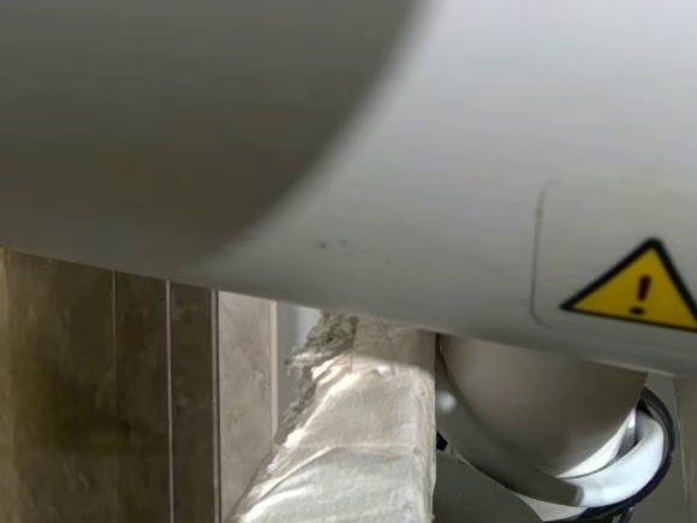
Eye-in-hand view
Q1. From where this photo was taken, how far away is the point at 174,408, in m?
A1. 0.587 metres

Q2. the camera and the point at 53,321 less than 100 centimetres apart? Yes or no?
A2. Yes

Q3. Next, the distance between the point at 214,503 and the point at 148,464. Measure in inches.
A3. 3.7 inches

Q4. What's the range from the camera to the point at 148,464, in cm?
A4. 61.9 centimetres

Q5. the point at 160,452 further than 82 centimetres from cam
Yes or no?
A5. No

